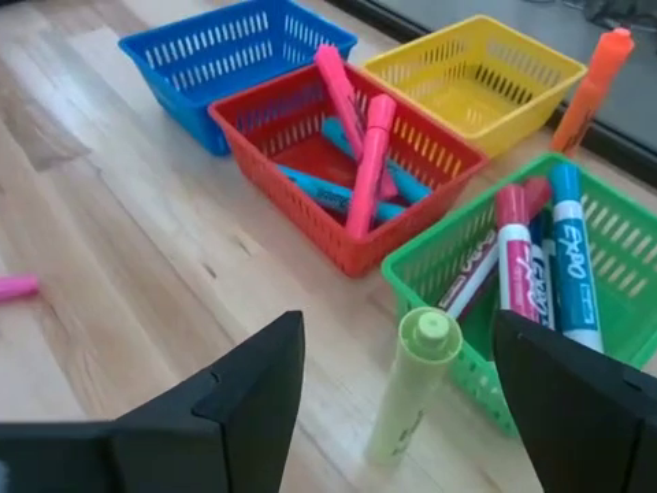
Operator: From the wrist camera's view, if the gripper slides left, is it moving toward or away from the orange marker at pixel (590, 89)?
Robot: away from
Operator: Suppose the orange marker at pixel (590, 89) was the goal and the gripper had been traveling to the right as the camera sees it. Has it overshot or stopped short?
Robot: stopped short
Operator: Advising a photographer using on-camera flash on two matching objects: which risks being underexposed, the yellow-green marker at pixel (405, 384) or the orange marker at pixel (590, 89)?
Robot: the orange marker
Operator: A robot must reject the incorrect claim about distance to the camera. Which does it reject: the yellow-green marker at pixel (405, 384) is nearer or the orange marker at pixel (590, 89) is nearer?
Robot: the orange marker is nearer
